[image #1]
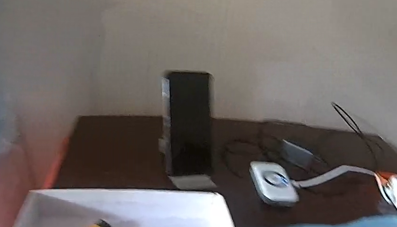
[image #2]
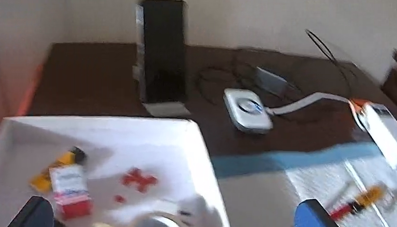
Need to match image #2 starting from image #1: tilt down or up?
down
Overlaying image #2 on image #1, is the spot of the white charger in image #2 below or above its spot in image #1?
above
